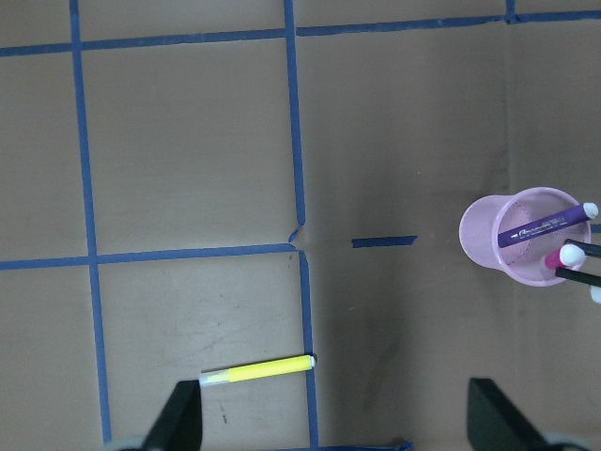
(1) Tell me the sideways offset of the purple pen at [585, 211] relative to the end effector. Measure in cm. No need to be exact.
Solution: right by 23
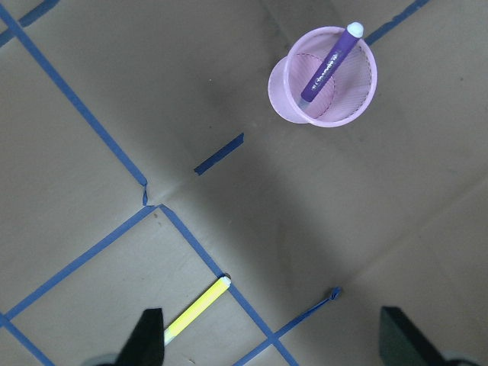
(2) Tell me the sideways offset of the purple pen relative to the end effector. Measure in cm. No need to be exact.
Solution: right by 8
